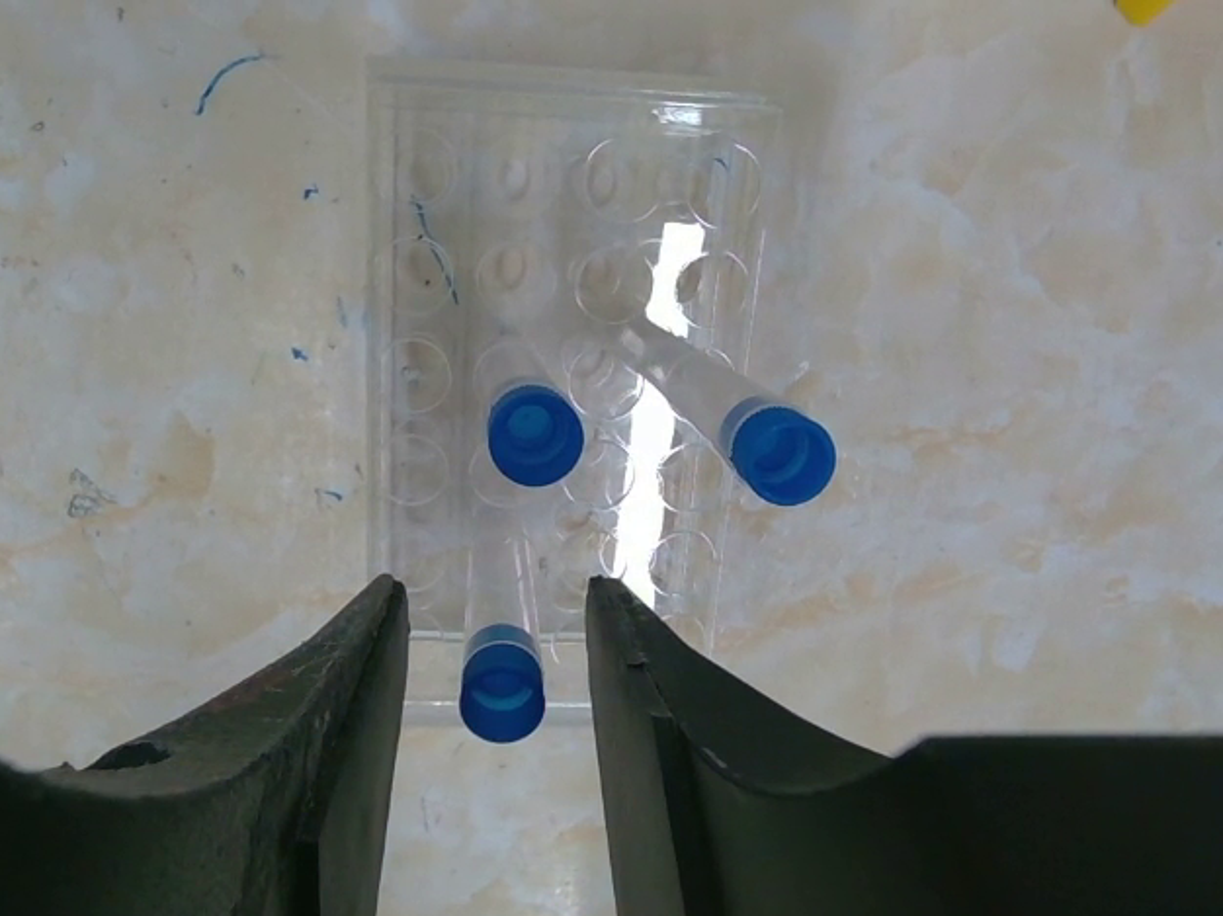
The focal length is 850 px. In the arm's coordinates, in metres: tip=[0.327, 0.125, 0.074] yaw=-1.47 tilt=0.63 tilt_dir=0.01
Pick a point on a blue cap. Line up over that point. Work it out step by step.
Blue cap: pixel (503, 692)
Going straight down, the gripper lands at: (501, 590)
Offset right in the picture ≈ -0.001 m
Offset up in the picture ≈ -0.005 m
Picture right, in the arm's axes = (cos(yaw), sin(yaw)) = (cos(-1.47), sin(-1.47)) = (0.101, -0.995)
Picture up, in the arm's axes = (-sin(yaw), cos(yaw)) = (0.995, 0.101)
Move = offset right × picture right + offset up × picture up = -0.001 × (0.101, -0.995) + (-0.005) × (0.995, 0.101) = (-0.005, 0.000) m
Goal = tip + move = (0.327, 0.125) + (-0.005, 0.000) = (0.322, 0.125) m
Distance to move = √((-0.005)² + 0.000²) = 0.005 m
Already lined up (within 0.02 m)? 0.005 < 0.02, so yes
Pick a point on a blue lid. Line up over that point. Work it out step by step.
Blue lid: pixel (780, 444)
Going straight down, the gripper lands at: (501, 590)
Offset right in the picture ≈ 0.037 m
Offset up in the picture ≈ 0.032 m
Picture right, in the arm's axes = (cos(yaw), sin(yaw)) = (cos(-1.47), sin(-1.47)) = (0.101, -0.995)
Picture up, in the arm's axes = (-sin(yaw), cos(yaw)) = (0.995, 0.101)
Move = offset right × picture right + offset up × picture up = 0.037 × (0.101, -0.995) + 0.032 × (0.995, 0.101) = (0.036, -0.034) m
Goal = tip + move = (0.327, 0.125) + (0.036, -0.034) = (0.363, 0.091) m
Distance to move = √(0.036² + (-0.034)²) = 0.050 m
Already lined up (within 0.02 m)? 0.050 ≥ 0.02, so no
